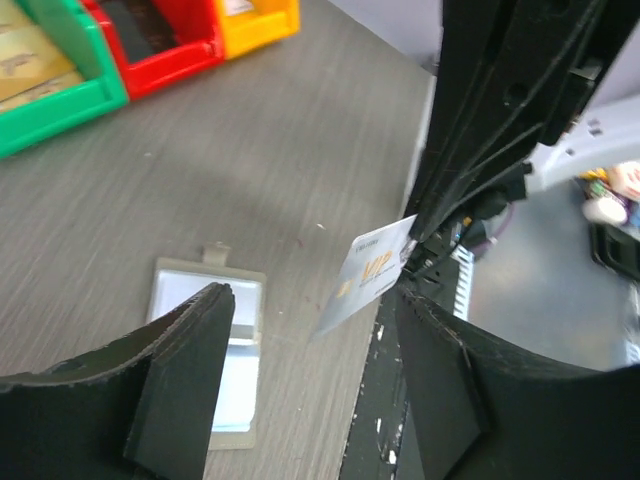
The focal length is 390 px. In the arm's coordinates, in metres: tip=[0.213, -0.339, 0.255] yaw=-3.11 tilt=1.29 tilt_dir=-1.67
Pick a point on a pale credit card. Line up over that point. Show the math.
Pale credit card: pixel (365, 275)
Where the gripper would land: (203, 355)
Offset right in the picture ≈ 0.031 m
Offset up in the picture ≈ 0.013 m
Picture right, in the arm's axes = (cos(yaw), sin(yaw)) = (cos(-3.11), sin(-3.11)) = (-1.000, -0.032)
Picture up, in the arm's axes = (-sin(yaw), cos(yaw)) = (0.032, -1.000)
Move = offset right × picture right + offset up × picture up = 0.031 × (-1.000, -0.032) + 0.013 × (0.032, -1.000) = (-0.031, -0.014) m
Goal = tip + move = (0.213, -0.339) + (-0.031, -0.014) = (0.182, -0.353) m
Length of the move = √((-0.031)² + (-0.014)²) = 0.034 m
Lined up before the move (within 0.02 m)? 0.034 ≥ 0.02, so no
